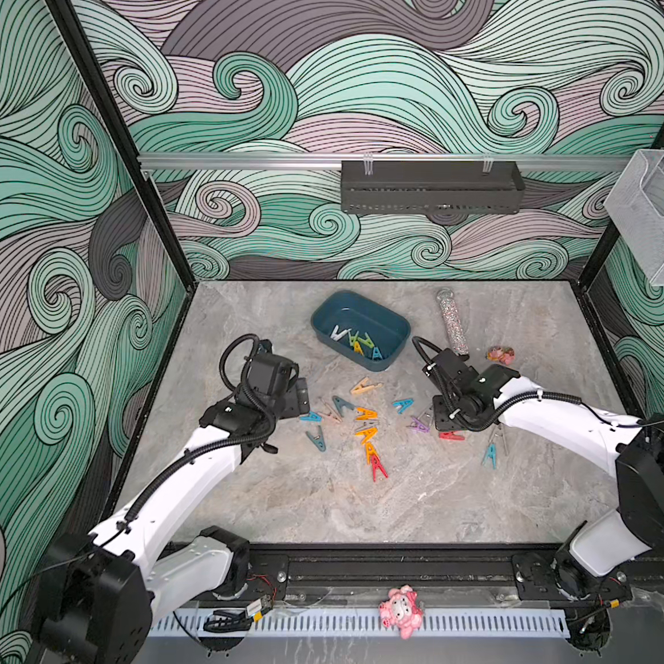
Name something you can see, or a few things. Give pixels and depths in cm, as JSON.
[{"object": "dark teal clothespin", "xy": [339, 403], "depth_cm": 96.8}, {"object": "red clothespin", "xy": [376, 464], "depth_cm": 87.9}, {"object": "beige pink clothespin", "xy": [332, 415], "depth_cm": 94.7}, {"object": "pink strawberry bear toy", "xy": [506, 354], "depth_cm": 102.5}, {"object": "orange clothespin", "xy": [366, 434], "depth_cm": 92.4}]
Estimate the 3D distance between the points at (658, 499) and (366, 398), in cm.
63.6
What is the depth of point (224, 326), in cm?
113.4
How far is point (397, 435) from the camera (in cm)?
93.1
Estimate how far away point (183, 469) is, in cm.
49.6
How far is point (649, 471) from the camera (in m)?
0.433
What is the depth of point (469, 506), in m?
0.835
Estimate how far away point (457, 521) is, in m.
0.816
